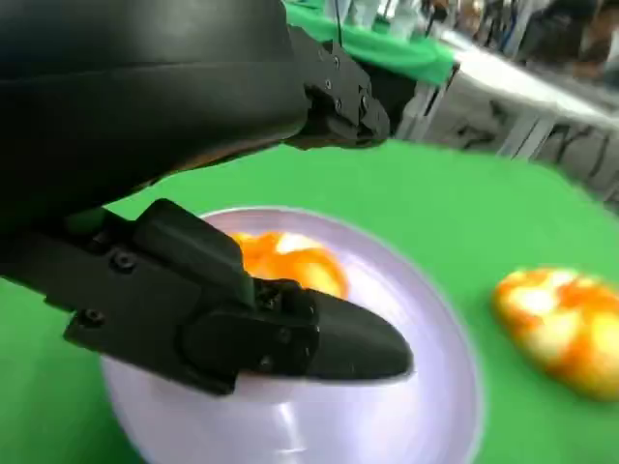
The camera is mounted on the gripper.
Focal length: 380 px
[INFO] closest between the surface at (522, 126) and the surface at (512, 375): the surface at (512, 375)
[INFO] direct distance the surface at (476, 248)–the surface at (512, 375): 5.7 inches
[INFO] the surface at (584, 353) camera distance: 9.3 inches
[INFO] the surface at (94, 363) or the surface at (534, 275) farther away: the surface at (534, 275)
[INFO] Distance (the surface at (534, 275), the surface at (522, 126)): 36.5 inches
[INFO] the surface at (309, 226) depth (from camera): 10.8 inches
